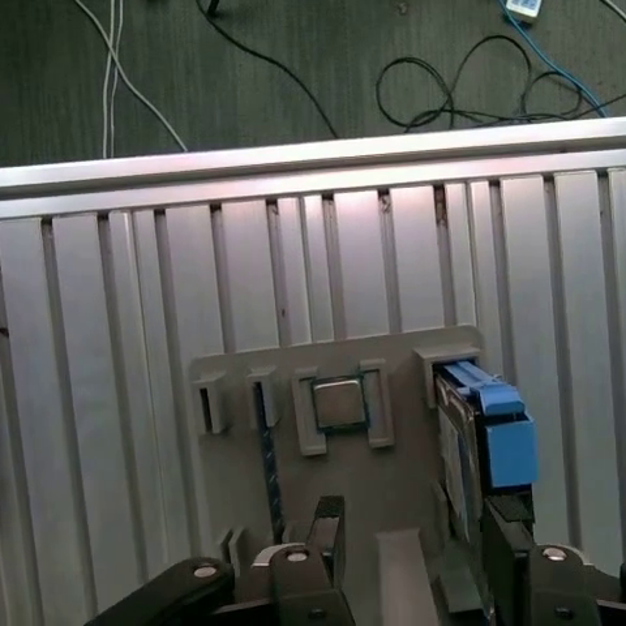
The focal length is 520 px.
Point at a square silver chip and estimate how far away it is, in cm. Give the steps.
Location: (338, 398)
Endpoints: (315, 406), (363, 401)
Apparent size = √((363 - 315)² + (406 - 401)²) = 48 px
Actual size ≈ 3.3 cm
Depth = focal length × actual size / apparent size = 520 × 3.3 / 48 = 35.8 cm
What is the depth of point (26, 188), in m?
0.361
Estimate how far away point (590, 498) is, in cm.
38.3
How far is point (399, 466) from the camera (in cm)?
36.9
